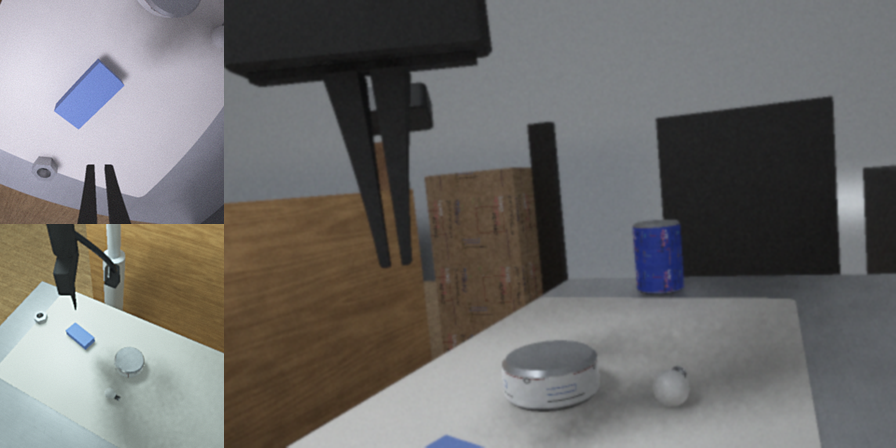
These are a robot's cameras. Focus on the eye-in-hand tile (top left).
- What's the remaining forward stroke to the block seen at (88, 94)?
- 12.3 centimetres.
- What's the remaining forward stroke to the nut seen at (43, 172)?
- 13.6 centimetres.
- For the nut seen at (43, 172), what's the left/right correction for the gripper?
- 8.3 centimetres left.
